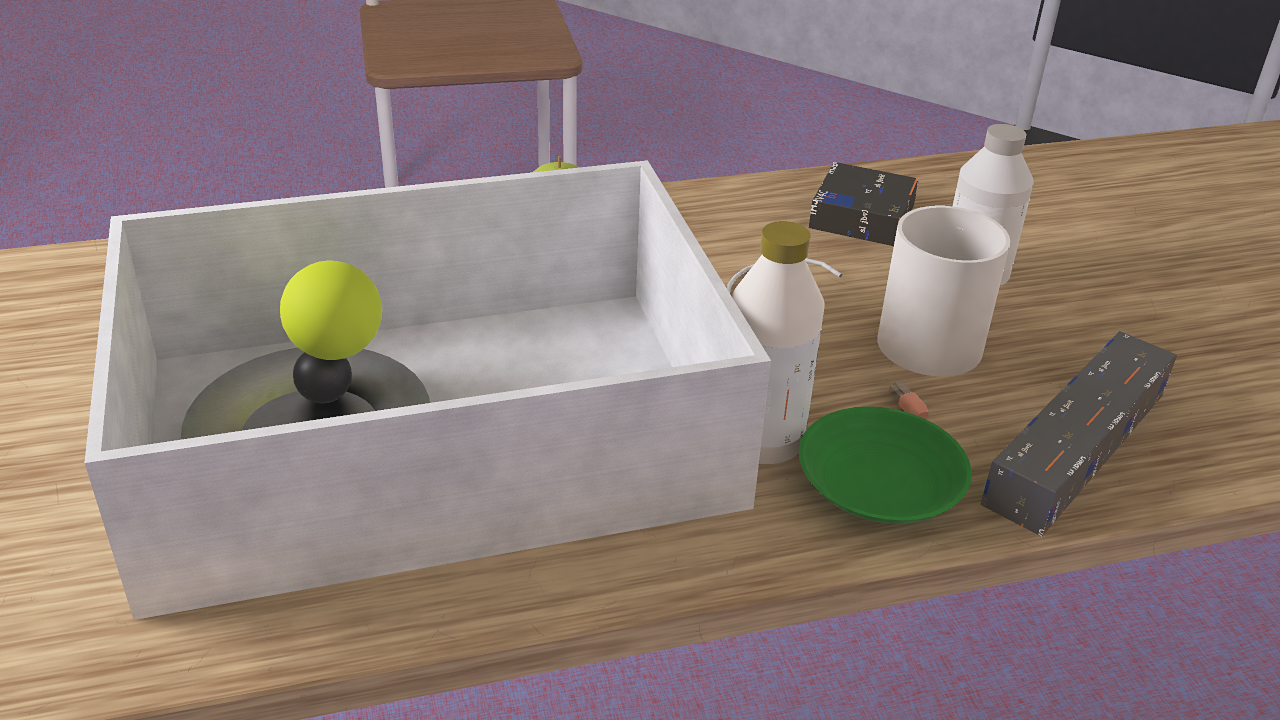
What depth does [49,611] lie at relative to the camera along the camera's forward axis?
71.2cm

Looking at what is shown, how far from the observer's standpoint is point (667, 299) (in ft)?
2.956

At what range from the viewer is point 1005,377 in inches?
36.38

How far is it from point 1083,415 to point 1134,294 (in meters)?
0.244

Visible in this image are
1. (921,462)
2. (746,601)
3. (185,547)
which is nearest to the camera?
(185,547)

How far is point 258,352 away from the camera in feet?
2.996

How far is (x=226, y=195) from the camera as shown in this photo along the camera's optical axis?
2954mm

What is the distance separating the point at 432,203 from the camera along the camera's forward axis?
2.921 feet

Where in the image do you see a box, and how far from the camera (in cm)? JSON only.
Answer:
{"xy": [862, 203], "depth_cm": 107.3}

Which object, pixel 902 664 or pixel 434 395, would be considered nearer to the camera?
pixel 434 395

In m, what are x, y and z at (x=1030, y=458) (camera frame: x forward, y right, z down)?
(0.789, 0.250, 0.063)

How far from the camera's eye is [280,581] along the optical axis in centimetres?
72.3

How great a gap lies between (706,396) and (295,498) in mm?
243

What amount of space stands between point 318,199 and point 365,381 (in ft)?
0.433

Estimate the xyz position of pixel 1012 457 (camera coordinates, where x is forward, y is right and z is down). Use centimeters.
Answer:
(78.9, 23.9, 6.2)

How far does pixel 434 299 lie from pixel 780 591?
0.362m

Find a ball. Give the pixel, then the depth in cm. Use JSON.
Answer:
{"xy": [321, 378], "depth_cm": 83.6}

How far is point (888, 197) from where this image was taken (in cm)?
108.3

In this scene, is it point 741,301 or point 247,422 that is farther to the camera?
point 247,422
